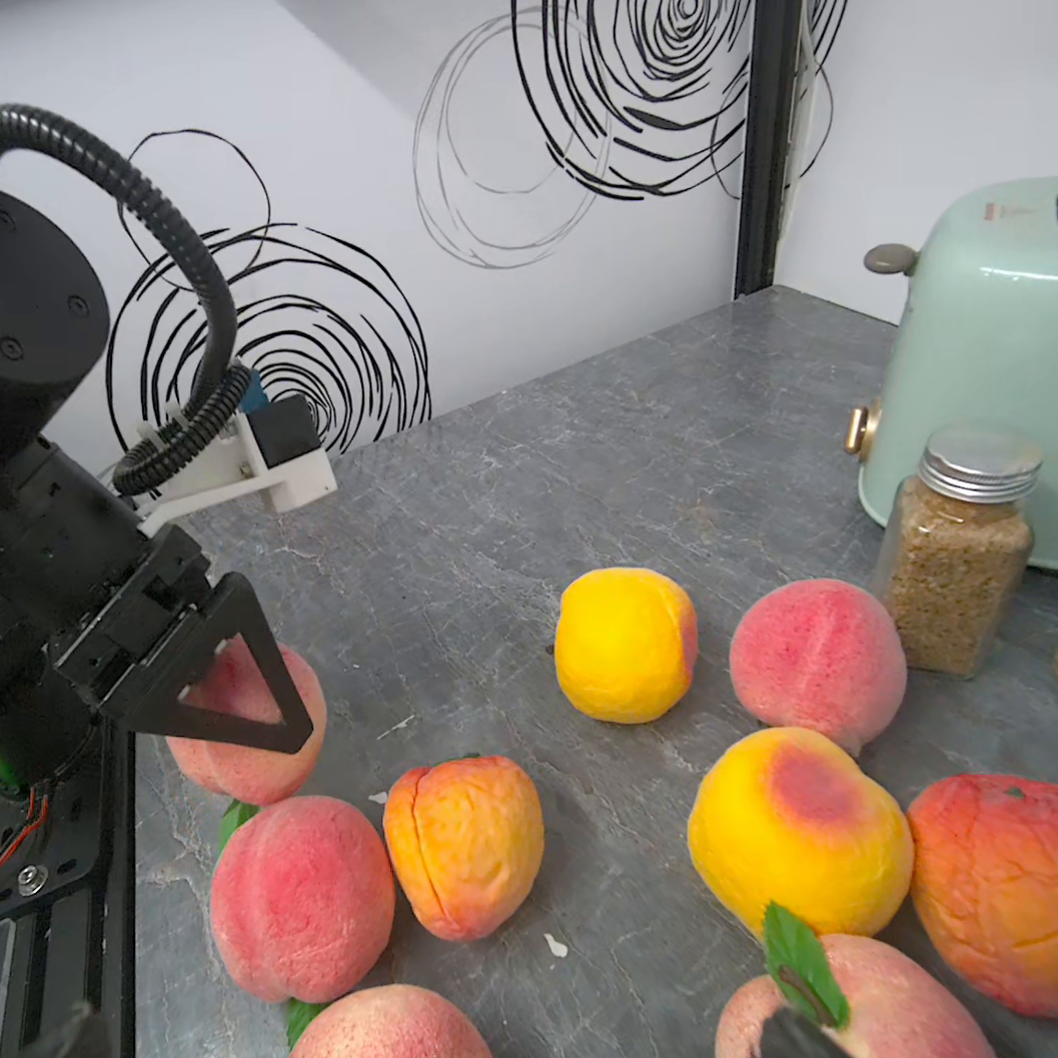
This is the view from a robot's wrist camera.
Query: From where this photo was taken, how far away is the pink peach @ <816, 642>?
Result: about 29.7 centimeters
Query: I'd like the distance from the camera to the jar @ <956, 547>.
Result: about 30.3 centimeters
